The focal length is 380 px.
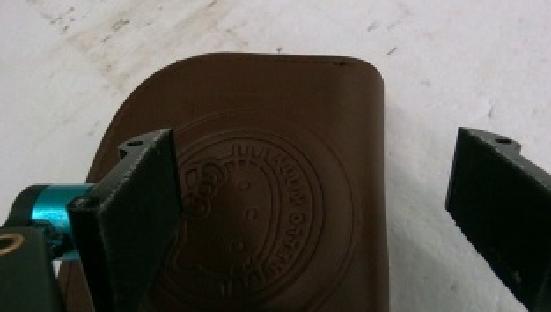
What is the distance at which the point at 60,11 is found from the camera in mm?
202

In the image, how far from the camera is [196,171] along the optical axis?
95 mm

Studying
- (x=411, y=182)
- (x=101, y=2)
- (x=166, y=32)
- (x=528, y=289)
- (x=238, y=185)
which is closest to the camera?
(x=528, y=289)

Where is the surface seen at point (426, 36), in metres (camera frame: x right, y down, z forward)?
(0.058, -0.045, 0.146)

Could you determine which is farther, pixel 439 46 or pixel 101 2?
pixel 101 2

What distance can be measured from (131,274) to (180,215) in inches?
0.86

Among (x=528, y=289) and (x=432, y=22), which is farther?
(x=432, y=22)

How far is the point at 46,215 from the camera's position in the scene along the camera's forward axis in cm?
7.3

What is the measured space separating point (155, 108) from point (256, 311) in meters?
0.07

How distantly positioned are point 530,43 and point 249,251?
12.6 centimetres

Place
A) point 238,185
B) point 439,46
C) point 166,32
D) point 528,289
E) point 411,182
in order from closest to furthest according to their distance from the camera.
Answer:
point 528,289, point 238,185, point 411,182, point 439,46, point 166,32

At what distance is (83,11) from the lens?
0.20 m

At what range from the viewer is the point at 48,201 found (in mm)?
74

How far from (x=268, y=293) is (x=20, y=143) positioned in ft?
0.46

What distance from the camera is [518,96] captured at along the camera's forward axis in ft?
0.41

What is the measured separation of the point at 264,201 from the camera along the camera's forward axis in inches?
3.44

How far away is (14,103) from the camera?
175 millimetres

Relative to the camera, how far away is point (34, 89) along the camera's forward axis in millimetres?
177

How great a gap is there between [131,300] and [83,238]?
0.02 m

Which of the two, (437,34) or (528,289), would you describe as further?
(437,34)

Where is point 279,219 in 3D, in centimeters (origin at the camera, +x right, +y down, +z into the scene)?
(0.1, 1.4, 8.5)

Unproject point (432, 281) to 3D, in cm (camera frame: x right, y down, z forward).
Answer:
(4.4, 3.5, 10.4)
